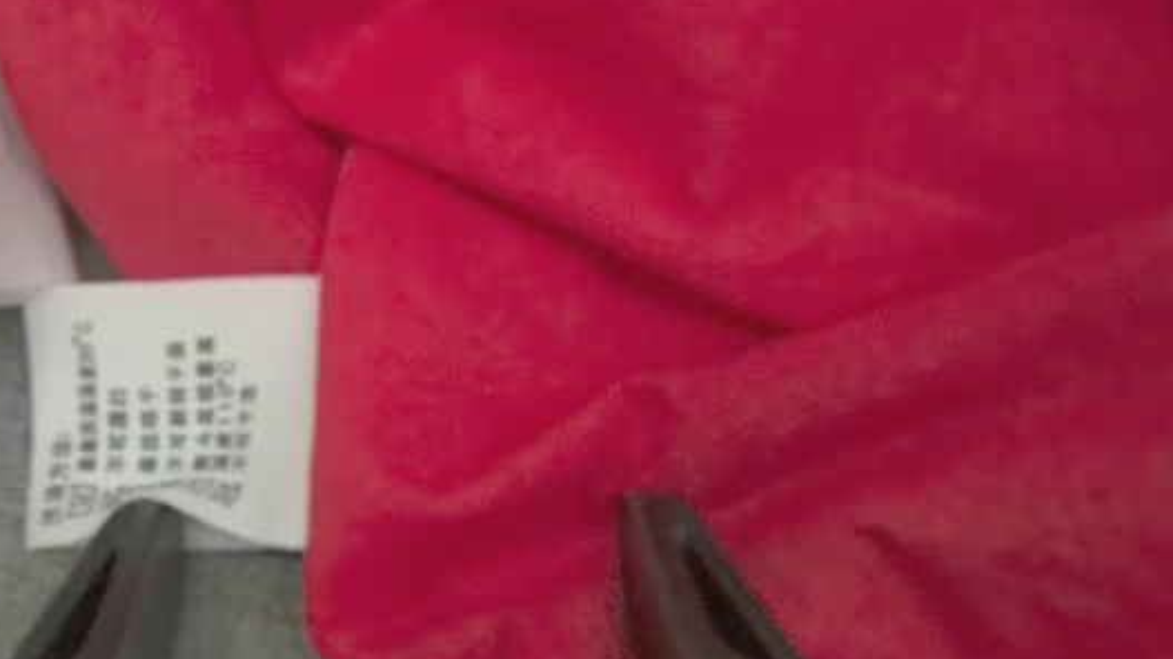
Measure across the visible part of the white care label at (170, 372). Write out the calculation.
True size ≈ 2.2 cm
Opposite edges: (170, 281), (170, 508)
Apparent size = 508 - 281 = 227 px
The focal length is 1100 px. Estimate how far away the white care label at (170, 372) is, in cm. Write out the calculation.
Depth = focal length * true size / apparent size = 1100 * 2.2 / 227 = 10.7 cm
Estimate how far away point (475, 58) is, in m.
0.104
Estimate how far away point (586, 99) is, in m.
0.103
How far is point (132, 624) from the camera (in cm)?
8.6
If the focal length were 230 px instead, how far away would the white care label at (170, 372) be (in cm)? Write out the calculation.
Depth = focal length * true size / apparent size = 230 * 2.2 / 227 = 2.2 cm
